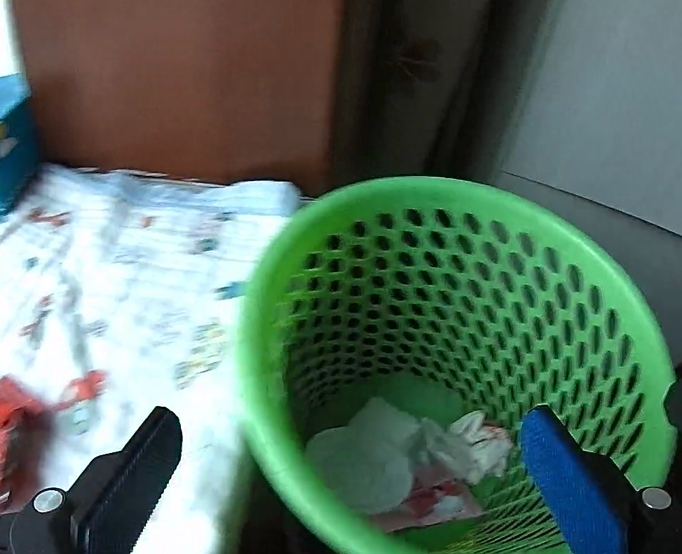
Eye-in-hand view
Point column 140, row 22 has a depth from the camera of 0.25 metres.
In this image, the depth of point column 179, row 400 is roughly 0.23 metres.
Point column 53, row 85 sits 0.30 metres from the camera.
